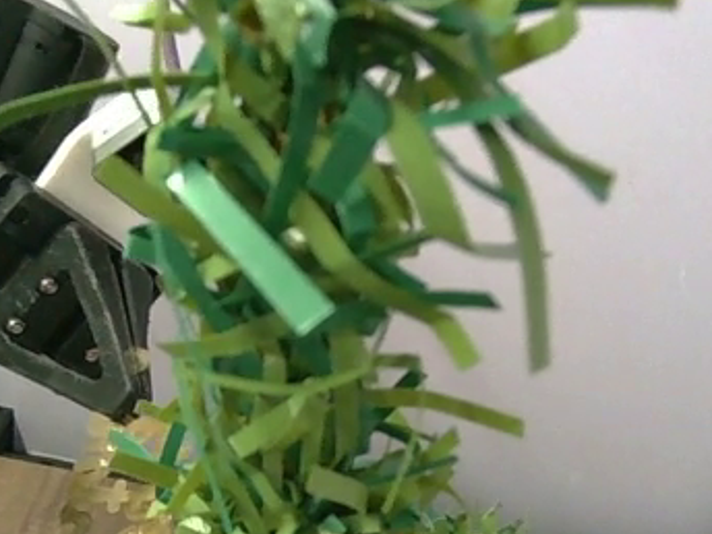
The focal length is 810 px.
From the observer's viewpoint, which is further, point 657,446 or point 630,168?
point 657,446

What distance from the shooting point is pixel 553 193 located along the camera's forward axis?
25.54 inches

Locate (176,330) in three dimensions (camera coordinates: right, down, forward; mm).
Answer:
(-149, 53, 661)

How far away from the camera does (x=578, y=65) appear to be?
1.985 feet

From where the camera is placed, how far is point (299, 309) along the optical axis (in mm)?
75

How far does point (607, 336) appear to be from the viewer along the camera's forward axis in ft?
2.317

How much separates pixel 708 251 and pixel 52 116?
0.521 m

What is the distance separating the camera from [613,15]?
1.937 feet

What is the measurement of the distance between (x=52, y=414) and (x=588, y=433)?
1.663 feet

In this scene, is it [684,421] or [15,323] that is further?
[684,421]

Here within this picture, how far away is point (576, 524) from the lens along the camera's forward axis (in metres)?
0.806

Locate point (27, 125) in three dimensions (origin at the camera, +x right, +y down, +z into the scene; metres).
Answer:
(-0.150, -0.065, 0.362)

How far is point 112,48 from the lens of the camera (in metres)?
0.387

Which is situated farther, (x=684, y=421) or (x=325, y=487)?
(x=684, y=421)

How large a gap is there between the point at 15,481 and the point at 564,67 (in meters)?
0.552

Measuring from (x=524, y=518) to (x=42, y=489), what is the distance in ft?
1.523

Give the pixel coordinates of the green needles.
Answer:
(292, 528)

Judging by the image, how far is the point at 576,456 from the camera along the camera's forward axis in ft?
2.512
